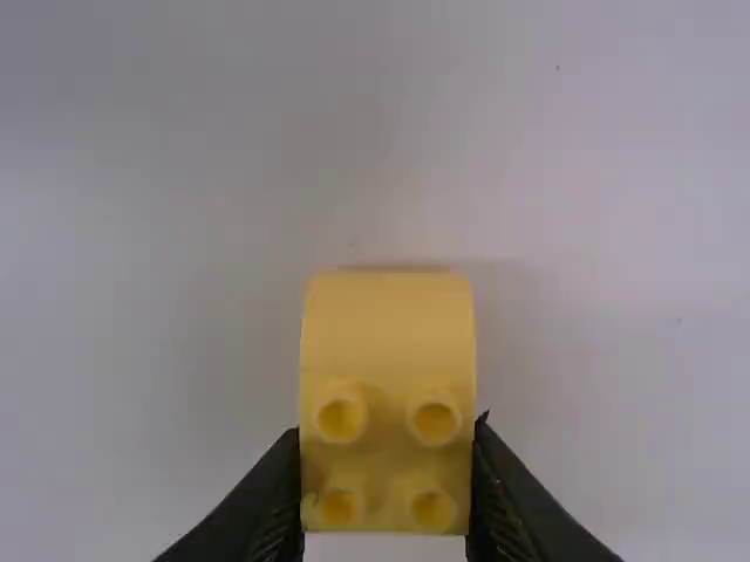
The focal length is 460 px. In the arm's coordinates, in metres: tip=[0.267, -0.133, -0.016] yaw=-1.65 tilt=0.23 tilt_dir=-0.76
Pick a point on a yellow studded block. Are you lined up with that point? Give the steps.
Yellow studded block: at (389, 353)
Where the gripper would land: (387, 451)
Error right in the image ≈ 0.000 m
Error up in the image ≈ 0.025 m
Image right, in the arm's axes = (cos(yaw), sin(yaw)) = (cos(-1.65), sin(-1.65)) = (-0.079, -0.997)
Image up, in the arm's axes = (-sin(yaw), cos(yaw)) = (0.997, -0.079)
Move = error right * image right + error up * image up = 0.000 * (-0.079, -0.997) + 0.025 * (0.997, -0.079) = (0.025, -0.002) m
Target = tip + move = (0.267, -0.133) + (0.025, -0.002) = (0.292, -0.135) m
Distance to move = sqrt(0.025^2 + (-0.002)^2) = 0.025 m
Lined up (within 0.02 m)? 0.025 >= 0.02, so no
